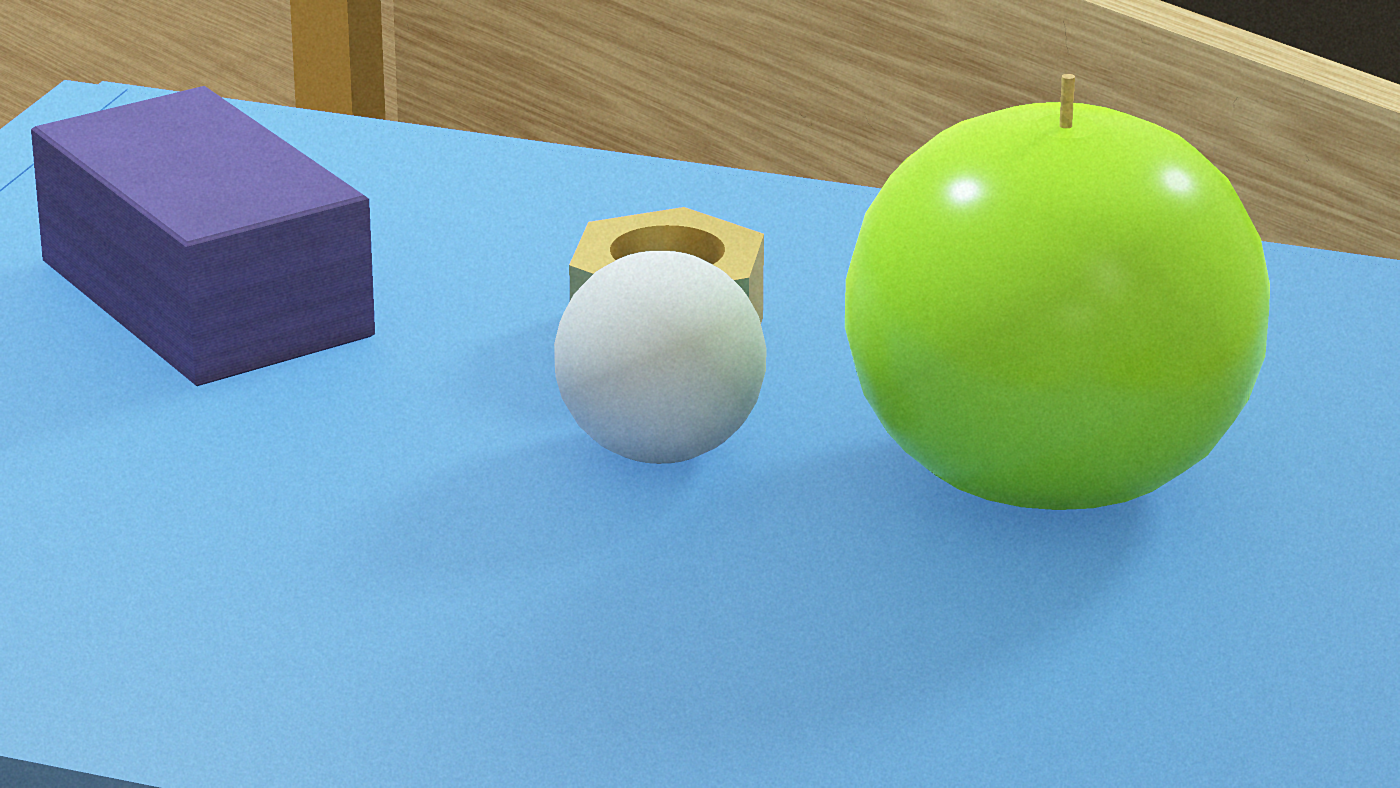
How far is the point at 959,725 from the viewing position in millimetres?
642

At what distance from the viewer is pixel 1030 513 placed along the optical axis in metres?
0.711

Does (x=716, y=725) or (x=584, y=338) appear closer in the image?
(x=716, y=725)

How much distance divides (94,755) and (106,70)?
3.989m

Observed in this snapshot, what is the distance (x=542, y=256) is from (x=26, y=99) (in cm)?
374.2

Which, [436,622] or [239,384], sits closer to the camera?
[436,622]

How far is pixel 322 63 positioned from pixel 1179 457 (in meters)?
2.133

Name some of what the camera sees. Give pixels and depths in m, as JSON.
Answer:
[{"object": "box", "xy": [204, 233], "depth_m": 0.747}]

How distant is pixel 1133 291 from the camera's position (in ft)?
2.188

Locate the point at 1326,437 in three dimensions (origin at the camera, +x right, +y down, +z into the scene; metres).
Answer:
(0.128, 0.009, 0.739)

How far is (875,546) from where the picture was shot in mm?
699

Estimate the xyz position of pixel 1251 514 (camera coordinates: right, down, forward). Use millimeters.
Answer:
(108, 24, 711)

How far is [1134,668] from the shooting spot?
659mm

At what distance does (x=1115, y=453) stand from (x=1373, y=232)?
22.86 inches

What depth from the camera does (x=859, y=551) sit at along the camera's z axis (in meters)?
0.697

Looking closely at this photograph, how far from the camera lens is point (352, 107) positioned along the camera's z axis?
2758 mm

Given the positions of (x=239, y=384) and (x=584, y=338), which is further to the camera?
(x=239, y=384)

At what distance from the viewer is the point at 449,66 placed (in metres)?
1.605
